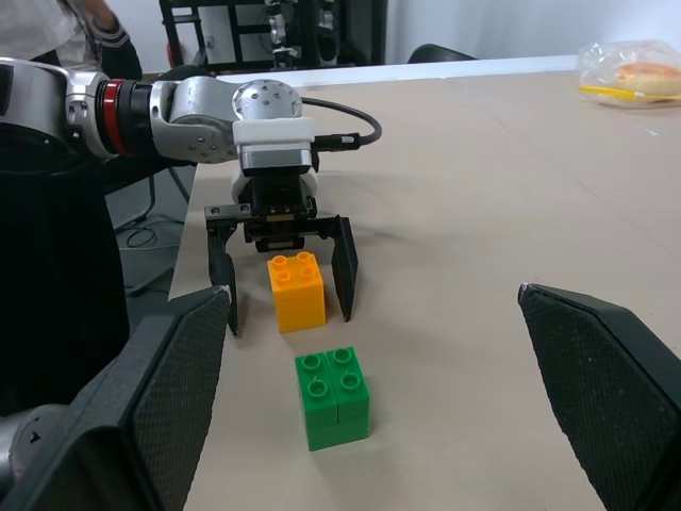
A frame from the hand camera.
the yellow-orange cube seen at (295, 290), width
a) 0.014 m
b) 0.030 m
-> b
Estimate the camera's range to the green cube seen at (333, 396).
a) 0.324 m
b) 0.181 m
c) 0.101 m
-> b
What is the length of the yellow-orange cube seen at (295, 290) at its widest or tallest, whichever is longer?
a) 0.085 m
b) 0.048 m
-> b
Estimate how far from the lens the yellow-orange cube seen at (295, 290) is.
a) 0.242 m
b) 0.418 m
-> a
